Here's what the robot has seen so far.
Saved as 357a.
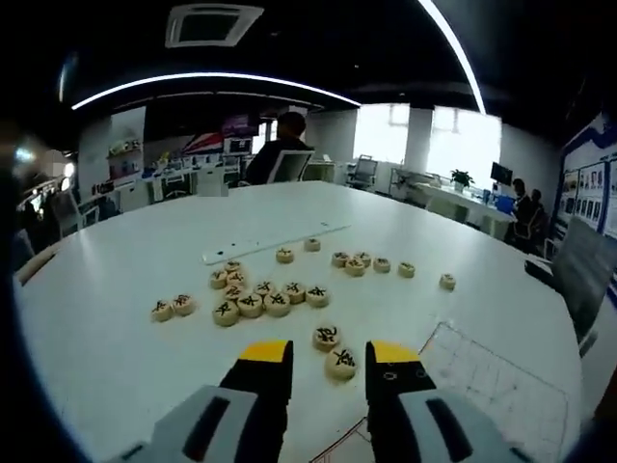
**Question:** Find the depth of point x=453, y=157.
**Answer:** Roughly 341.7 cm from the viewpoint.

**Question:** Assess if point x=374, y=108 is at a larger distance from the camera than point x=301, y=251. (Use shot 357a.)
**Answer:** Yes

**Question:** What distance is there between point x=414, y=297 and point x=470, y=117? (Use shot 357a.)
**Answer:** Somewhere around 494.3 cm.

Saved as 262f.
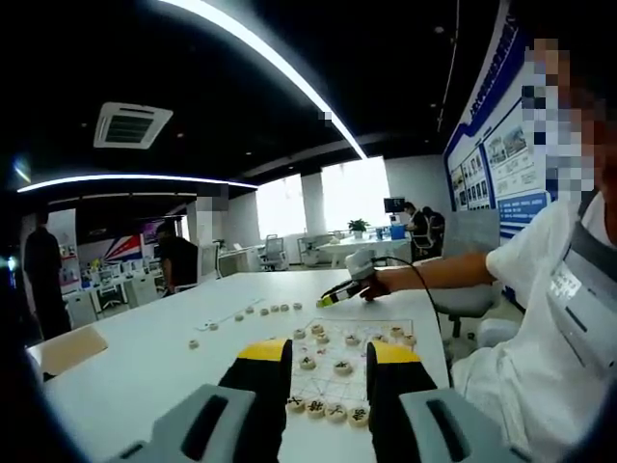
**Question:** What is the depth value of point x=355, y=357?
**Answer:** That's 32.2 cm.

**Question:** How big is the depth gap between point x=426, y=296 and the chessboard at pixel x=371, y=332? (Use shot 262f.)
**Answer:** Around 12.6 cm deeper.

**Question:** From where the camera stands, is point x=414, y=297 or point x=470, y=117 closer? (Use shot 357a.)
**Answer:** It looks like point x=414, y=297 is nearer.

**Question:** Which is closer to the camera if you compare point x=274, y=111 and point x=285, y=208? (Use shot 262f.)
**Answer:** Closer: point x=274, y=111

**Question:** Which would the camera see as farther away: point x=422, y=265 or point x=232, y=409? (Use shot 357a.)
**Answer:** I'd go with point x=422, y=265.

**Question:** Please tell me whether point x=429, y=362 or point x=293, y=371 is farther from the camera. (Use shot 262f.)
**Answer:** Farther: point x=293, y=371

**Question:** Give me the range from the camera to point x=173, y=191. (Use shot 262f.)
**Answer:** 449.7 cm or so.

